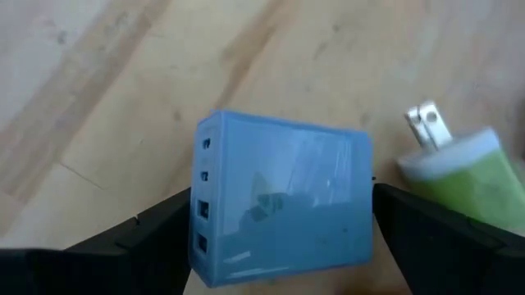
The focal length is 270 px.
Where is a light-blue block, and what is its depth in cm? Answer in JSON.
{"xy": [281, 220], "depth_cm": 7.6}
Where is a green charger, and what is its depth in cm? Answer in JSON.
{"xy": [460, 174], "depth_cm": 8.3}
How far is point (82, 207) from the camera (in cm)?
10.5
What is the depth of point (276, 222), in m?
0.08
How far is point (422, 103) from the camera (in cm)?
11.3
